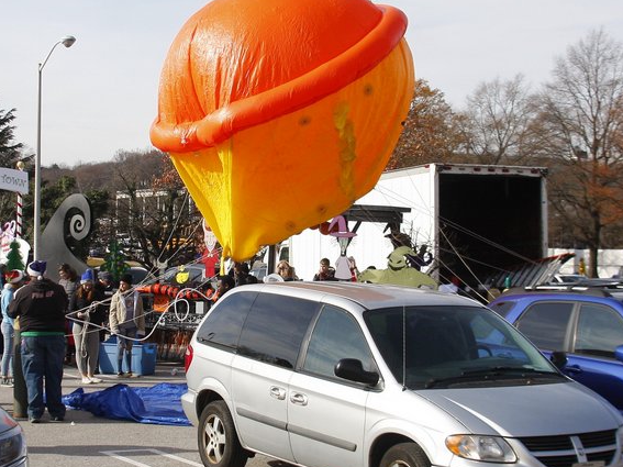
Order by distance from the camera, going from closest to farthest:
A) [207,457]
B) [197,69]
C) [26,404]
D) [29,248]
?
[207,457], [26,404], [197,69], [29,248]

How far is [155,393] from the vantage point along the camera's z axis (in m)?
13.9

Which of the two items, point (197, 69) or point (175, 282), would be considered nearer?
point (197, 69)

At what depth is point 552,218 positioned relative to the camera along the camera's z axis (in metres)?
54.8

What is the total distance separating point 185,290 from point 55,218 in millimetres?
4955

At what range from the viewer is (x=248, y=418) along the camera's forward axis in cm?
888

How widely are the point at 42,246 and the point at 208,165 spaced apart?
8.80 m

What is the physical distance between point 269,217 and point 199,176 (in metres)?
1.26

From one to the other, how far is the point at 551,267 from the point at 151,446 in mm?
12535

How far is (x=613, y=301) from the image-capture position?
9.86m

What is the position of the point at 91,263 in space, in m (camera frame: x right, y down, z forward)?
(-8.70, 1.18, 39.00)

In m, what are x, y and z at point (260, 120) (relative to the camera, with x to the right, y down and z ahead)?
(-0.69, -1.55, 13.59)

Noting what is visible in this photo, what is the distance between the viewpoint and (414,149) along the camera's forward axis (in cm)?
4808

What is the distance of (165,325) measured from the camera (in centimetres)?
1850

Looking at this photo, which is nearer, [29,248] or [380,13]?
[380,13]

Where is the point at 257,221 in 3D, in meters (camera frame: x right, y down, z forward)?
(-0.80, -0.18, 14.80)

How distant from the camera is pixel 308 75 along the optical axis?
44.7 ft

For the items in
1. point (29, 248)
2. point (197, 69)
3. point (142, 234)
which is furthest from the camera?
point (142, 234)

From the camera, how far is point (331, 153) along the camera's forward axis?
14.4 metres

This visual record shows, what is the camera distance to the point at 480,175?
68.0ft

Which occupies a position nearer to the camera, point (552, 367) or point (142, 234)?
point (552, 367)

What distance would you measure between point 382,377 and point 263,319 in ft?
5.72

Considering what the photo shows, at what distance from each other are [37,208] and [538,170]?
44.5 ft
